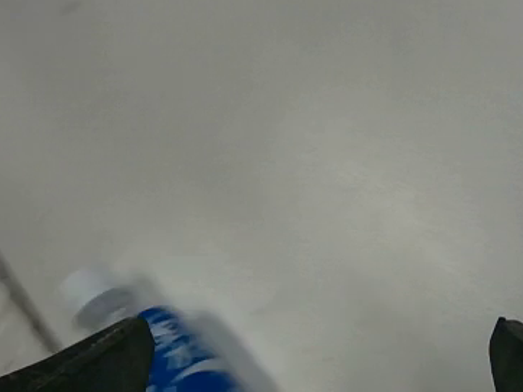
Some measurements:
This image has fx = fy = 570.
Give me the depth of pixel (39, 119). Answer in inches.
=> Depth: 15.7 inches.
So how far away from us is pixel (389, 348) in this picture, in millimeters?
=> Pixel (389, 348) sits about 296 millimeters away.
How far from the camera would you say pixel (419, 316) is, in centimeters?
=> 29.7 centimeters.
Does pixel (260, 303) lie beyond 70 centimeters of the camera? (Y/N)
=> N
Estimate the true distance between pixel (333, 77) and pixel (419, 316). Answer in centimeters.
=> Close to 15.0 centimeters.
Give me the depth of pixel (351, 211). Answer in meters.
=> It's 0.322 meters away.
